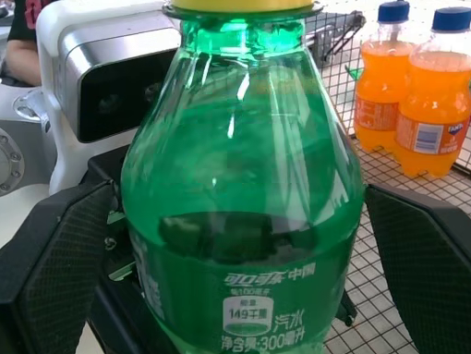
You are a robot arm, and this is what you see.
Going by the picture, should the bottle @ [435, 113] be shifted right or left to make it more off-centre? -> right
Swinging the camera to the left, is the bottle @ [435, 113] lost from view later or earlier than the middle of the current shot? -> earlier
